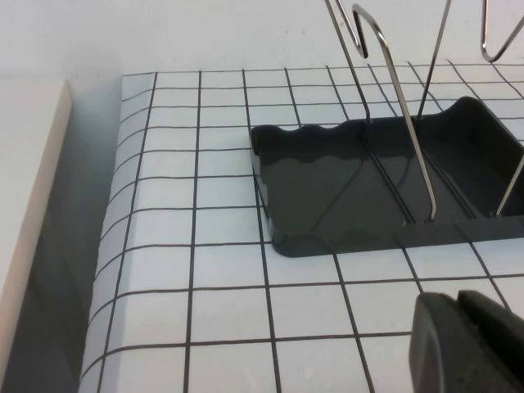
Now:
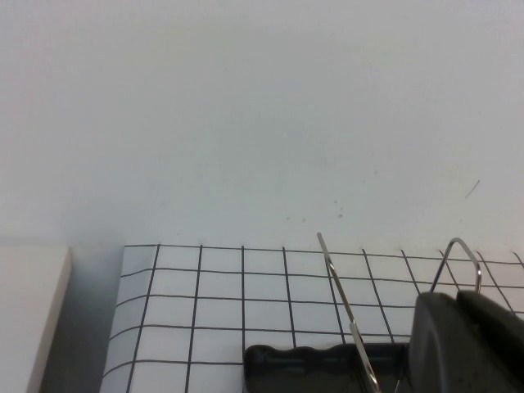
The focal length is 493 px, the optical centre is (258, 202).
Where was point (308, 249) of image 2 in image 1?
[310, 66]
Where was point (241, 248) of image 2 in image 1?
[241, 70]
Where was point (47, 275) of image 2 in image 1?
[47, 101]
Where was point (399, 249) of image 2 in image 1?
[406, 61]
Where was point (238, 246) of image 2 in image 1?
[238, 68]
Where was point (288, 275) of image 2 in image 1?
[291, 86]
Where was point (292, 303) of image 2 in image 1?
[297, 105]
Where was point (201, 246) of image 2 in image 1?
[201, 71]
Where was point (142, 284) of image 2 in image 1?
[143, 101]
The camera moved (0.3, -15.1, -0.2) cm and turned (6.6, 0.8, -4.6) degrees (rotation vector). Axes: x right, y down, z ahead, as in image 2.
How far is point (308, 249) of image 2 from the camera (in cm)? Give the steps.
In image 1: (310, 66)
Lens distortion: small
Without the rotation = (310, 66) rotated by (-6.6, -0.8, 4.6) degrees = (310, 130)
Parallax in y = 130 − 249 = -119 px
Pixels from centre = 130 − 202 = -72 px
Depth = (focal length × move down − pixels from centre × move ahead) / parallax = (493 × (-15.1) − (-72) × (-0.2)) / (-119) = (-7444.3 − 14.4) / (-119) = -7458.7 / (-119) = 62.7 cm
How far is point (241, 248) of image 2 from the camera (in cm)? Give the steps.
In image 1: (241, 70)
Lens distortion: small
Without the rotation = (241, 70) rotated by (-6.6, -0.8, 4.6) degrees = (243, 128)
Parallax in y = 128 − 248 = -120 px
Pixels from centre = 128 − 202 = -74 px
Depth = (focal length × move down − pixels from centre × move ahead) / parallax = (493 × (-15.1) − (-74) × (-0.2)) / (-120) = (-7444.3 − 14.8) / (-120) = -7459.1 / (-120) = 62.2 cm
